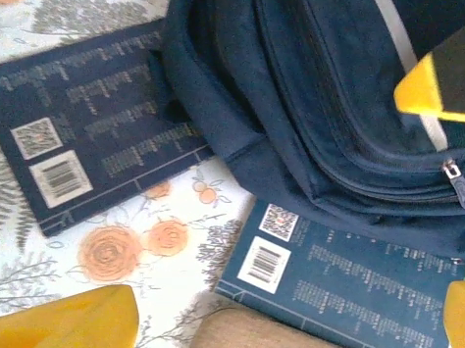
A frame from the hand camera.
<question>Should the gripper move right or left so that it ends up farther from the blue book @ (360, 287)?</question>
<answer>left</answer>
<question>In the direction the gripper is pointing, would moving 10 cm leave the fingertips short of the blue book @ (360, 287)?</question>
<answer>yep</answer>
